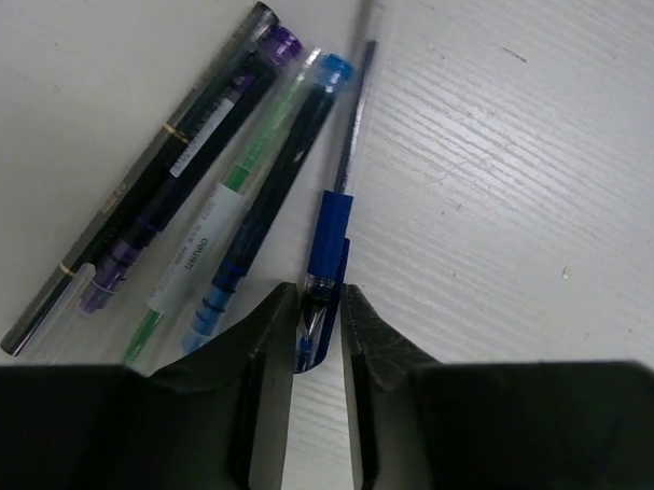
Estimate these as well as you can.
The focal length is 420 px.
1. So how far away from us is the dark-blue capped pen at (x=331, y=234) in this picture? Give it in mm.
143 mm
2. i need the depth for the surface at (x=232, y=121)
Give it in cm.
13.6 cm
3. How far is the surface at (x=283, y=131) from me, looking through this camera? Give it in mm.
140 mm
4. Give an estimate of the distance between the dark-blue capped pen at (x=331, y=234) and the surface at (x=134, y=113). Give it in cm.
7.6 cm
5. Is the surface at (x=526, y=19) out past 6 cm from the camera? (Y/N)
Y
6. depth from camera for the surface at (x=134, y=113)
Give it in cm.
13.8 cm
